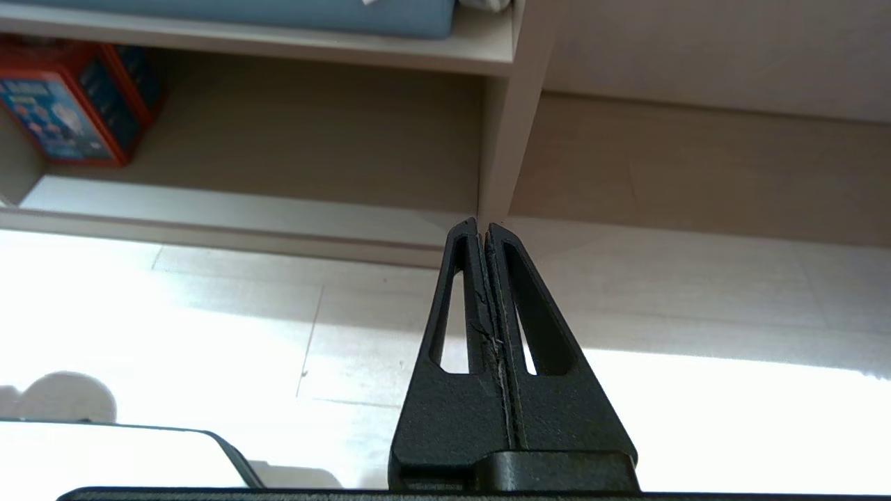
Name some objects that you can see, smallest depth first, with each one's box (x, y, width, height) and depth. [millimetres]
- red box: [0, 41, 145, 125], 696 mm
- red box: [100, 44, 66, 82], 809 mm
- white shelf unit: [0, 0, 562, 266], 860 mm

